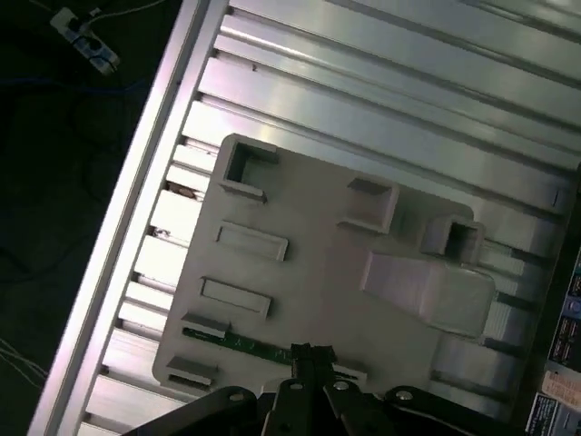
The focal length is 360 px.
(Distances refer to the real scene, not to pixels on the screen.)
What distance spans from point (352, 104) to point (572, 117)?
0.192m

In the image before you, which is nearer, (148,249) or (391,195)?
(391,195)

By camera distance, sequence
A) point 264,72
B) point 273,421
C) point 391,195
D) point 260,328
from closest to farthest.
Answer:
point 273,421, point 391,195, point 260,328, point 264,72

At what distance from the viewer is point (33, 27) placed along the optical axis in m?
1.107

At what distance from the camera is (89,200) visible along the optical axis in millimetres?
1109

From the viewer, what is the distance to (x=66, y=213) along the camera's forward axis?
110.6cm

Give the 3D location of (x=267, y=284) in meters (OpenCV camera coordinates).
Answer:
(-0.017, 0.049, 0.289)

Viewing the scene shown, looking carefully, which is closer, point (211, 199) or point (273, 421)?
point (273, 421)

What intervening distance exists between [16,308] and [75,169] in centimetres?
46.6

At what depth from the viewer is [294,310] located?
0.948ft

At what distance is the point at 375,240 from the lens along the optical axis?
293 mm

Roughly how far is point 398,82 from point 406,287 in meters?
0.200

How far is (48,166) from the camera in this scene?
1106 mm

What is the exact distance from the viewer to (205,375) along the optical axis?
26.6 centimetres

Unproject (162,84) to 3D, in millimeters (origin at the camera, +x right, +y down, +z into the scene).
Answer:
(-106, -117, 300)

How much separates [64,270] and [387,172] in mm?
1132

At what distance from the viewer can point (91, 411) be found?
0.950 feet

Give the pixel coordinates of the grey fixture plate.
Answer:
(310, 272)
